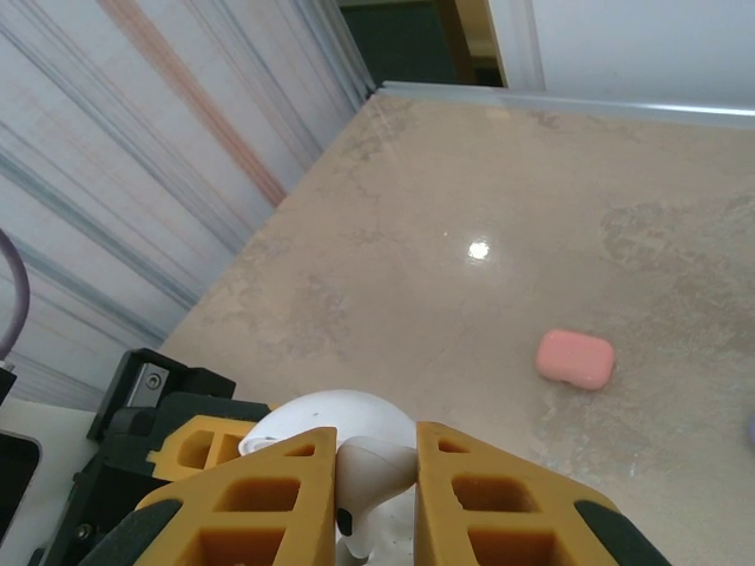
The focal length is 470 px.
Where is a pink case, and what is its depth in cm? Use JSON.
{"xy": [578, 359], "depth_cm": 38.7}
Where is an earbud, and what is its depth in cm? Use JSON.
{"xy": [375, 468], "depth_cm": 8.6}
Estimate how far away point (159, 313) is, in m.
0.710
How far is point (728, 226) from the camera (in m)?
0.417
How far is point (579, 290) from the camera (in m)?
0.442
